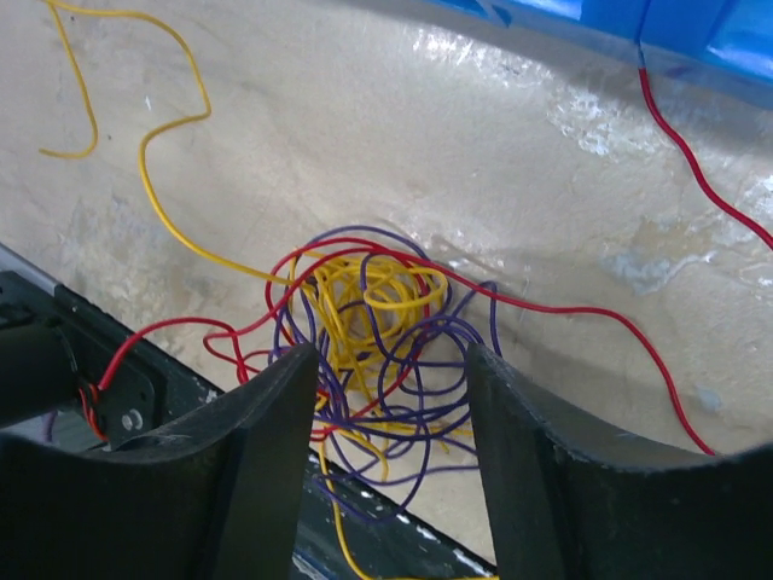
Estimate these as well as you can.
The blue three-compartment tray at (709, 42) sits 10.9 centimeters from the gripper's fingertips.
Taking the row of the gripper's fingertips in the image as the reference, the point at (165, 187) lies above it.
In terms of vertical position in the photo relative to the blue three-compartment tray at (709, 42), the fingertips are further down.
